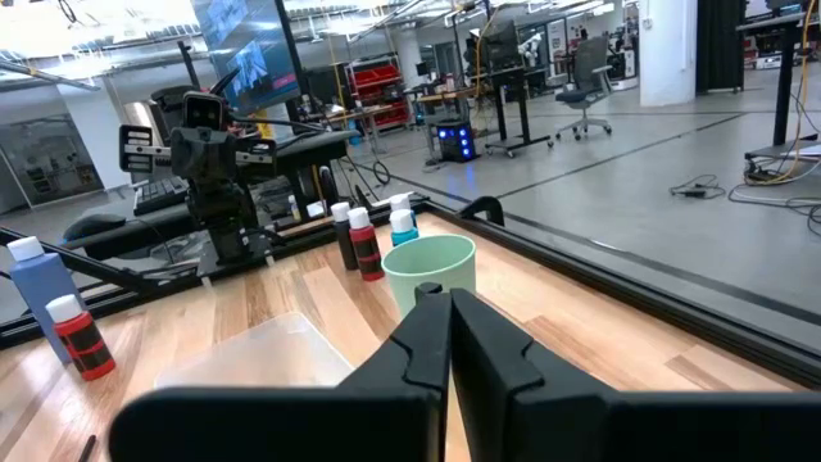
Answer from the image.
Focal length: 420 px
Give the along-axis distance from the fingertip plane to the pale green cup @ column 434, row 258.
About 0.249 m
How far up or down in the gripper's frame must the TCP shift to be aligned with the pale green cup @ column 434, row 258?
0.098 m down
